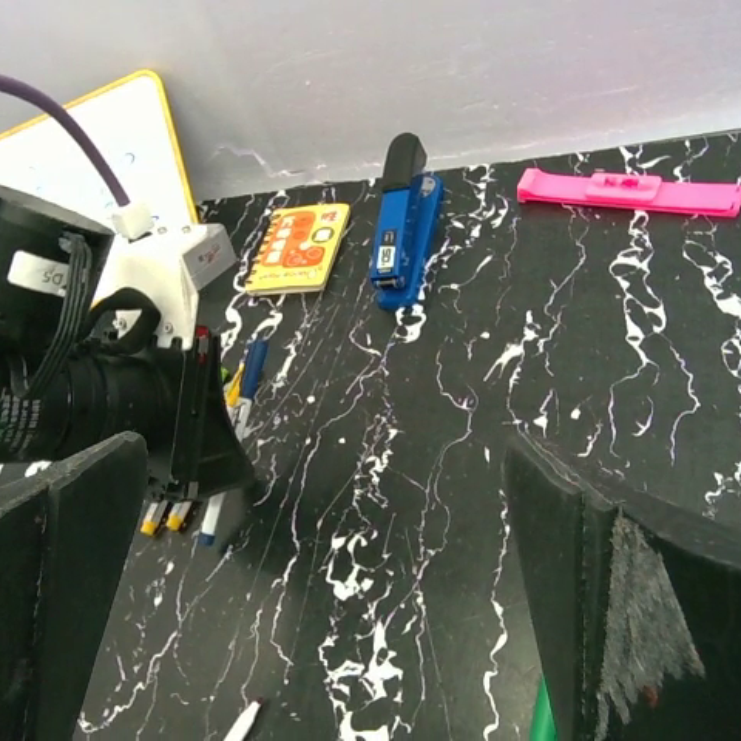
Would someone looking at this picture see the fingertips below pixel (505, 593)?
no
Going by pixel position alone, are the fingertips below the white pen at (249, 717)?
no
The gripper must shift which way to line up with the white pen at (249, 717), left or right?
left
